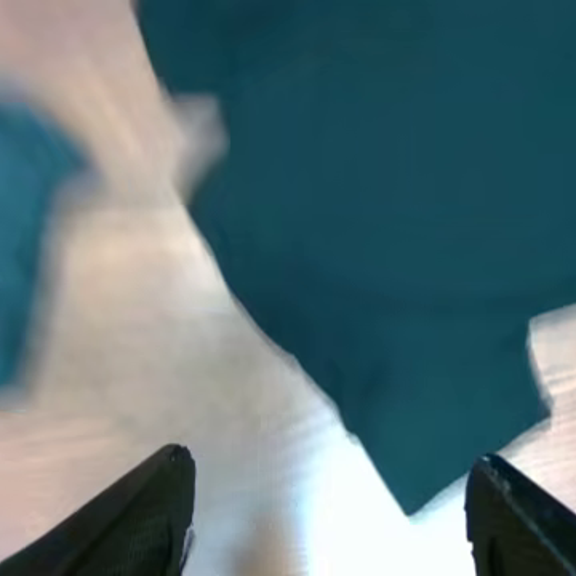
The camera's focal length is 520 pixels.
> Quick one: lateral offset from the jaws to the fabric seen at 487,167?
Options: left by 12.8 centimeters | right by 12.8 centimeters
right by 12.8 centimeters
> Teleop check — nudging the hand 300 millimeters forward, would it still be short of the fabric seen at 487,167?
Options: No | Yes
Yes
